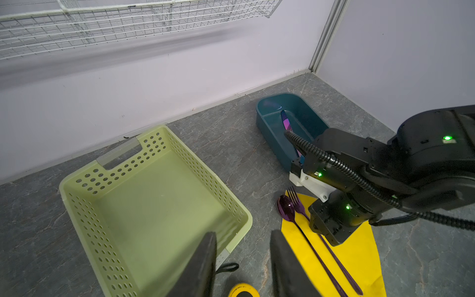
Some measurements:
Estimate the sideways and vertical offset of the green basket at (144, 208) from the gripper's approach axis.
left by 8.0 inches and down by 7.3 inches
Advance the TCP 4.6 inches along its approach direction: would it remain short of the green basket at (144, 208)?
yes
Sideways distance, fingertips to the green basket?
left by 8.0 inches
